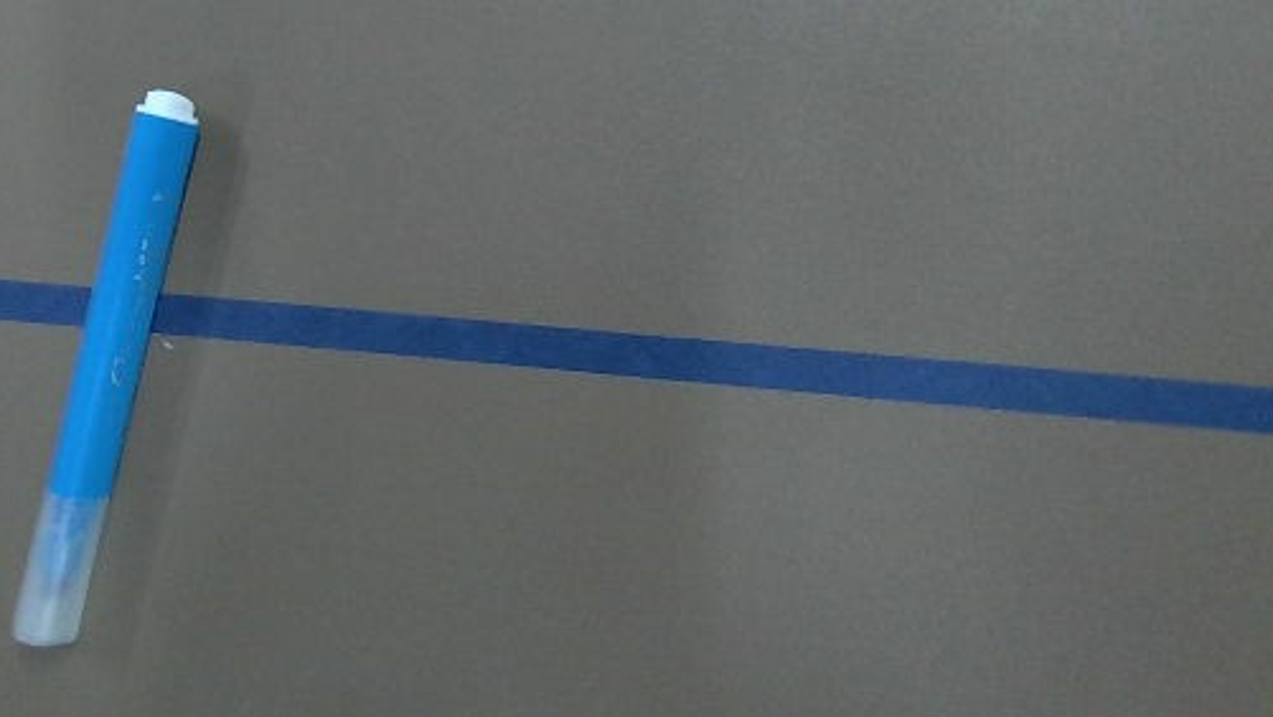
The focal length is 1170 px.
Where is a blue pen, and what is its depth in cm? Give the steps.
Pixel: (163, 133)
Opposite edges: (40, 644), (174, 93)
Size in pixels = sqrt((174 - 40)**2 + (644 - 93)**2) = 567 px
True size ~ 13.4 cm
Distance from the camera = focal length * true size / size in pixels = 1170 * 13.4 / 567 = 27.7 cm
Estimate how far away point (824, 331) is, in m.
0.27
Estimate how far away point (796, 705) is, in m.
0.26
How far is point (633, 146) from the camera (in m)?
0.28
